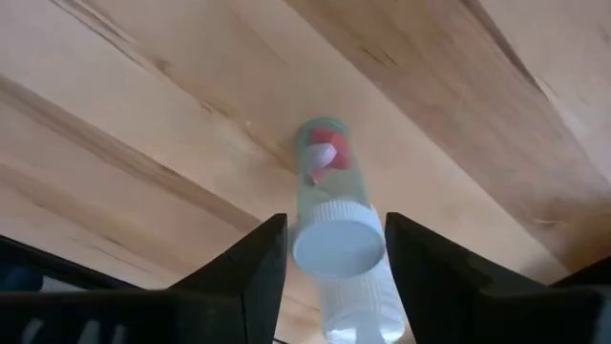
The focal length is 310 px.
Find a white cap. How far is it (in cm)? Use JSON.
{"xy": [338, 245], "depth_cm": 8.5}
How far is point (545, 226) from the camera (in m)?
0.159
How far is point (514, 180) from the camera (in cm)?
14.1
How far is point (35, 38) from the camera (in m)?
0.105
